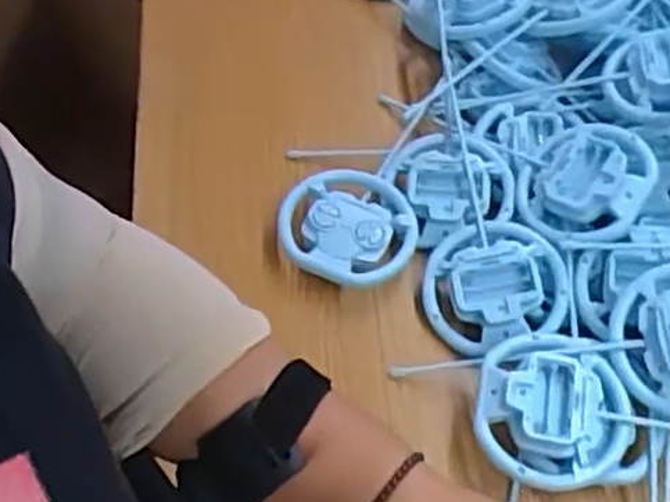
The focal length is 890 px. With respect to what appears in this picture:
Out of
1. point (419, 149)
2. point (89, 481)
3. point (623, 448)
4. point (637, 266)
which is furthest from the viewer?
point (419, 149)

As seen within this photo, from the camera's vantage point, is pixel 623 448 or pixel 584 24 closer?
pixel 623 448

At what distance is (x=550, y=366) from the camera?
0.59 meters

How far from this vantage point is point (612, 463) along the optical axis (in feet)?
1.86

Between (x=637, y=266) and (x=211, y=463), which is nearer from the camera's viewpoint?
(x=211, y=463)

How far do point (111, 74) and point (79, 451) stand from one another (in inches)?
48.56

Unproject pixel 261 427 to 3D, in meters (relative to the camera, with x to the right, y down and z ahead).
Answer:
(-0.030, 0.073, 0.370)

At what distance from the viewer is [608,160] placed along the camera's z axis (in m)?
0.65

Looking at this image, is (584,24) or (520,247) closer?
(520,247)

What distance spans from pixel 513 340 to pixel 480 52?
0.902ft

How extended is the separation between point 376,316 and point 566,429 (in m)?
0.17

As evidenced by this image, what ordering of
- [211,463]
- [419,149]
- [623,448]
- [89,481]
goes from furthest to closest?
[419,149]
[623,448]
[211,463]
[89,481]

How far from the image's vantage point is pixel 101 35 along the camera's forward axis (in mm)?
1378

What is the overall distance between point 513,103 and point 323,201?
19.1 cm

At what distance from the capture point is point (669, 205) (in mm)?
663

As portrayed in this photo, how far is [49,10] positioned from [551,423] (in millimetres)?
1120

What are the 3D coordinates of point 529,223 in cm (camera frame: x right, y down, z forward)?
(15.2, -2.1, 69.0)

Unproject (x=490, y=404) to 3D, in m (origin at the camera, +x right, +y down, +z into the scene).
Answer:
(0.101, 0.099, 0.577)

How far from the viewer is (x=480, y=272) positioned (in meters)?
0.65

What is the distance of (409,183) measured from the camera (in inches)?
27.78

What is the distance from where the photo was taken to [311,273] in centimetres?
66.9

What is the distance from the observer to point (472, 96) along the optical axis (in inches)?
30.35

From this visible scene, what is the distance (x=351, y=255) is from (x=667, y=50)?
318 millimetres
